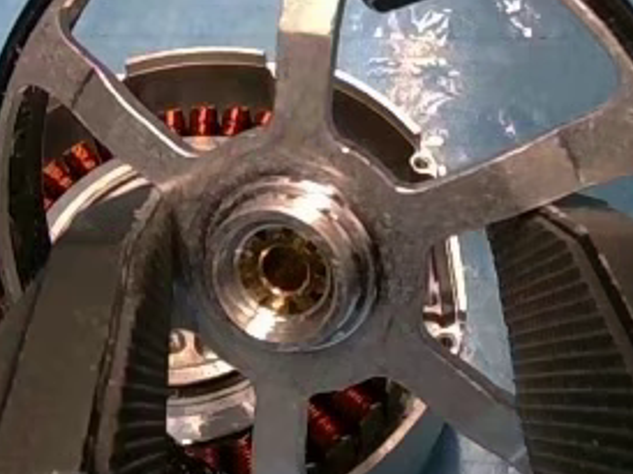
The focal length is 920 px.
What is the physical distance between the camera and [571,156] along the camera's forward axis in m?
0.093

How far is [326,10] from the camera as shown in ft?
0.303

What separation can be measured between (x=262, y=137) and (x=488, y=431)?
44 millimetres

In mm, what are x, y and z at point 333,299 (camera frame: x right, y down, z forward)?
(2, 7, 100)

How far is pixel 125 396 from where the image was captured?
0.232ft

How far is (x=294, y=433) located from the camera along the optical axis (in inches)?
4.66

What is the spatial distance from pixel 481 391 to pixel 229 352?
0.029m

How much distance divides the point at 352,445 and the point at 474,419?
2.8cm

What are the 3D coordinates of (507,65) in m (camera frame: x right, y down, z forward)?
(0.046, -0.042, 0.223)

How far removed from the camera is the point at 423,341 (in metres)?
0.104

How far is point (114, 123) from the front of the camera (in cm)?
10.4

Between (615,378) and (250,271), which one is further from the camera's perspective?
(250,271)

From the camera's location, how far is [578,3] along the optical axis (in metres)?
0.089

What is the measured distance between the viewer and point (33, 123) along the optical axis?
0.113 meters

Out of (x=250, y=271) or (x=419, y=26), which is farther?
(x=419, y=26)

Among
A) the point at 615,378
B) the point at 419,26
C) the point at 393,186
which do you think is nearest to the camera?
the point at 615,378

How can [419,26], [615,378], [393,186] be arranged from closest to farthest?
[615,378] → [393,186] → [419,26]

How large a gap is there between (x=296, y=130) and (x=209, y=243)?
0.053 feet

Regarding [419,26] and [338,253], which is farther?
[419,26]

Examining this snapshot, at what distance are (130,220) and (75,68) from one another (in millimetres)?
25

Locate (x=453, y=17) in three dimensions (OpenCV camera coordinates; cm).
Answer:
(3.6, -5.7, 23.5)

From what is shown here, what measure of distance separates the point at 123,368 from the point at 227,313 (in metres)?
0.034

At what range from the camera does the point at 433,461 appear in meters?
0.155
